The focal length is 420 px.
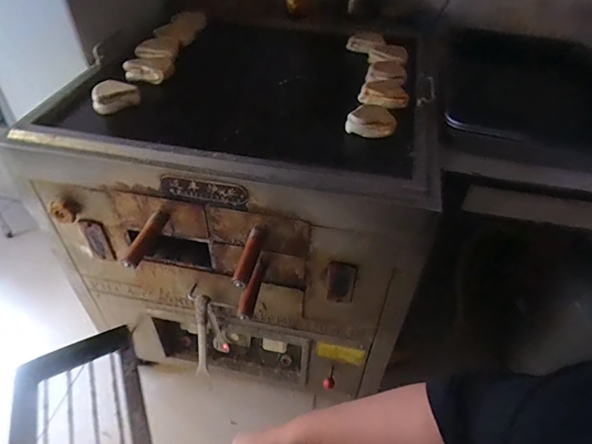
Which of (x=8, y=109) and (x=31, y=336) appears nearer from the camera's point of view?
(x=8, y=109)

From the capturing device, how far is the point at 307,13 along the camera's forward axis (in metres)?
1.259

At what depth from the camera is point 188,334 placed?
121.6 centimetres

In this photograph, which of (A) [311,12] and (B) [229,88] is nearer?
(B) [229,88]

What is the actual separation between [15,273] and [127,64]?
5.082 feet

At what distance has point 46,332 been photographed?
2118mm

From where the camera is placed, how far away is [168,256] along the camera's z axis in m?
0.969

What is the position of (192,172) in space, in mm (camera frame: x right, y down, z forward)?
(-190, -91, 776)

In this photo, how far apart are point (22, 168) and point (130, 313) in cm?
50.7

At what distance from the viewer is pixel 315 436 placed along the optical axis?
438 millimetres

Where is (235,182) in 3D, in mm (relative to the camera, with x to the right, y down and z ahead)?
(-111, -72, 769)

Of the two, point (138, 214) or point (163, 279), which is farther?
point (163, 279)

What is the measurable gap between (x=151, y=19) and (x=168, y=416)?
125.1 cm

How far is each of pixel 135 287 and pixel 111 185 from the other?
34.9 centimetres

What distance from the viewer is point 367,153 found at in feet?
3.182

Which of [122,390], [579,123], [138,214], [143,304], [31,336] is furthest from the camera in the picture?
[31,336]

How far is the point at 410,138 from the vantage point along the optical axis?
887mm

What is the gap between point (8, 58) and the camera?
1.194 meters

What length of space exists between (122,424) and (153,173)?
1.378 feet

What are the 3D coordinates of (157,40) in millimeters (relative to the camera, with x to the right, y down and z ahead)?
(-398, -522, 1219)

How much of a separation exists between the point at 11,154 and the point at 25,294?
1535 mm

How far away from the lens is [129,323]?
121.1 centimetres

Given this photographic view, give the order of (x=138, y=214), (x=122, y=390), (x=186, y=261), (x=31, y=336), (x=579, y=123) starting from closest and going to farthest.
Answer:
(x=122, y=390) → (x=579, y=123) → (x=138, y=214) → (x=186, y=261) → (x=31, y=336)
